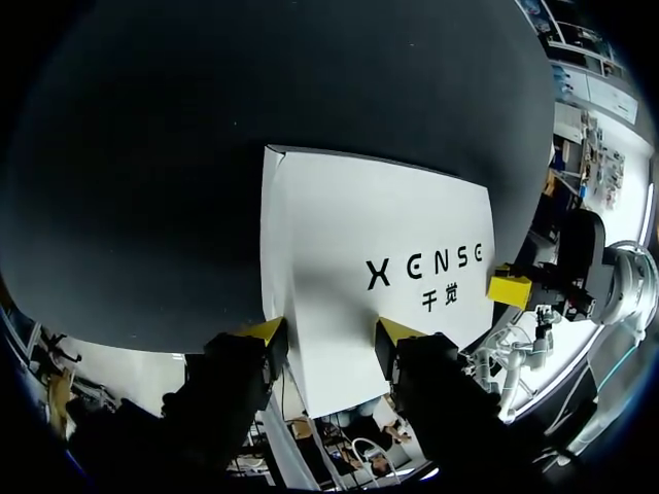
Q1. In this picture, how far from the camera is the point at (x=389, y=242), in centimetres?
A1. Estimated at 11.3 centimetres.

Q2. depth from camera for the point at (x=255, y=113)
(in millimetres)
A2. Roughly 113 millimetres from the viewpoint.

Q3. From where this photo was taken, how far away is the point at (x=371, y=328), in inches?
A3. The depth is 4.3 inches.

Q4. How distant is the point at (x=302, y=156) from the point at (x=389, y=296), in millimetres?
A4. It's about 85 millimetres.

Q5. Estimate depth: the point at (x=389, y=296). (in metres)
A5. I'd estimate 0.113 metres.

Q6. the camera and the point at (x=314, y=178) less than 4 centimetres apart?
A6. Nope.

